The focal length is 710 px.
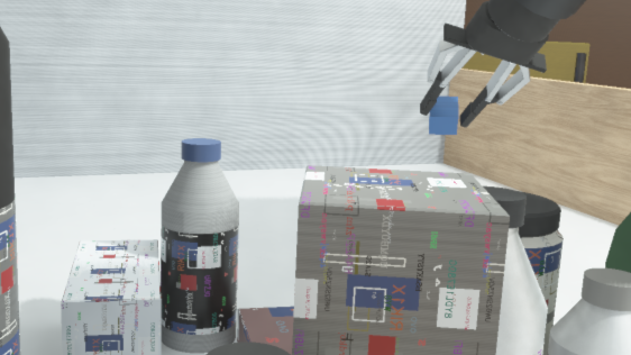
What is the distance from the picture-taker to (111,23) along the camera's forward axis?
3.520ft

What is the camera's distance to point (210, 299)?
0.528 metres

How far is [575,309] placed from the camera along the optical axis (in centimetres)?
39.5

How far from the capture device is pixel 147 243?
559 mm

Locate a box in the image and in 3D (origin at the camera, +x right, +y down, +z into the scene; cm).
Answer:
[112, 324], at (-12.9, 9.3, 44.7)

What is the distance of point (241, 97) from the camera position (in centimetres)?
117.8

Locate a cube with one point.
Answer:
(444,116)

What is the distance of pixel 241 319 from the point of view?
1.750ft
